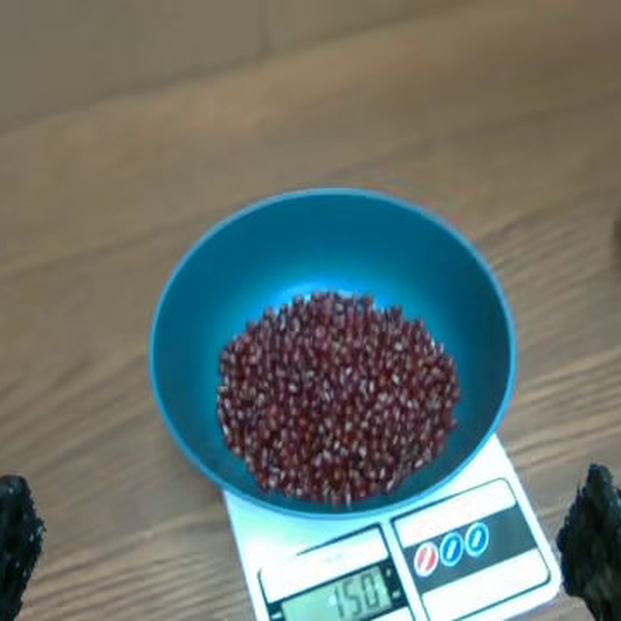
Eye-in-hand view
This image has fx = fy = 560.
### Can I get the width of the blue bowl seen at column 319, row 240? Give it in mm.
167

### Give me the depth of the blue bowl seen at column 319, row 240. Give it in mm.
322

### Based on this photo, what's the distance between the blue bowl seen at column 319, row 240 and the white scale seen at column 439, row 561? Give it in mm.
183

